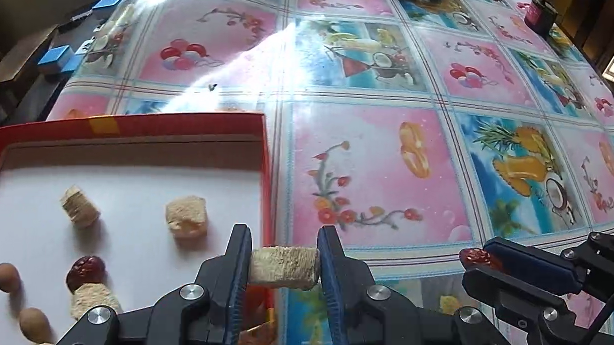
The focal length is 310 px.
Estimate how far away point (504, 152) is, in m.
0.229
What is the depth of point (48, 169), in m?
0.206
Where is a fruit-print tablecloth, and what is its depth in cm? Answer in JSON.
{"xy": [387, 156], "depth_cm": 22.6}
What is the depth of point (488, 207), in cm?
19.9
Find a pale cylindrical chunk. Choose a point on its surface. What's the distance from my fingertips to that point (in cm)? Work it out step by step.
Where the fingertips would meet: pixel (282, 243), depth ≈ 13.1 cm
Pale cylindrical chunk: pixel (284, 267), depth ≈ 10.7 cm
Forward = object depth − fingertip depth = 10.7 − 13.1 = -2.4 cm
Right of the fingertips ≈ 0.1 cm
Down from the fingertips ≈ 0.3 cm
Total distance = √(forward² + right² + down²) = √((-2.4)² + 0.1² + 0.3²) = 2.4 cm
